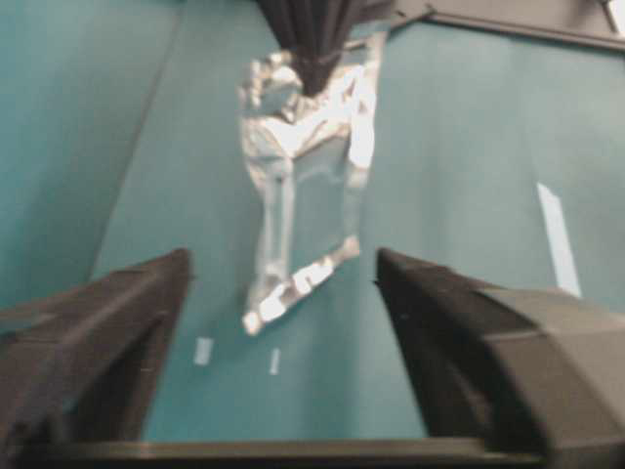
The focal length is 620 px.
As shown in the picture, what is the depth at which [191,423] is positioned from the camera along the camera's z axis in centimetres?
35.9

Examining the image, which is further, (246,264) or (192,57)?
(192,57)

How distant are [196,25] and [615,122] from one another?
16.24 inches

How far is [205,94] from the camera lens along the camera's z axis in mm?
547

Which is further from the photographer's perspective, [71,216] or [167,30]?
[167,30]

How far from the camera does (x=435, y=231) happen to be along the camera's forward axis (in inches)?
18.42

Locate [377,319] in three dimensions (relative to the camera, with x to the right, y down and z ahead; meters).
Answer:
(0.051, 0.060, 0.415)

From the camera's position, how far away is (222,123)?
1.718ft

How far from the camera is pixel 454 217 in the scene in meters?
0.479

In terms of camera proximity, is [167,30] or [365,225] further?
[167,30]

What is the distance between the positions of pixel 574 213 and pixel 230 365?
303 mm

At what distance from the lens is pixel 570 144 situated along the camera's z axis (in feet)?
1.813

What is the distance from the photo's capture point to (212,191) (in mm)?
472

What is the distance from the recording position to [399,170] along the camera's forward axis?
50.6cm

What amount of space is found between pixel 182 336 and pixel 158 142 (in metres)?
0.181

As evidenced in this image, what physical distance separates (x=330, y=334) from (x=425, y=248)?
0.342 ft

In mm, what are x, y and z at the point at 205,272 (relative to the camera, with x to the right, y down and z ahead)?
(-65, 28, 423)

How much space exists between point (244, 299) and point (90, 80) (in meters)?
0.270

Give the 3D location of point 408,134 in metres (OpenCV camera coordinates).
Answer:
(0.093, -0.083, 0.537)

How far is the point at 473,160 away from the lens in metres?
0.523

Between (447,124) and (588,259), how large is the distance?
0.546 feet
